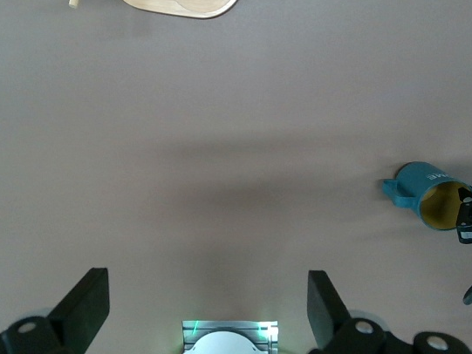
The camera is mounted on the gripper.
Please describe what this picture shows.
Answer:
The picture shows a plain greyish surface with a blue mug with a yellowish interior lying on its side at the right, part of a pale wooden-looking object at the top edge, and dark gripper parts along the bottom.
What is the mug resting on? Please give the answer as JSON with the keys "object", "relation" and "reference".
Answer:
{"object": "mug", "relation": "on", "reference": "greyish surface"}
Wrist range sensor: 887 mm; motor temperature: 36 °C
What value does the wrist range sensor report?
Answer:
The wrist range sensor reports 887 mm.
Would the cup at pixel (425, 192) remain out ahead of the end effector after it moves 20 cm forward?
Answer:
yes
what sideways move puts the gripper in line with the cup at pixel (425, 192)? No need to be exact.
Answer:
Maybe 29 cm to the right.
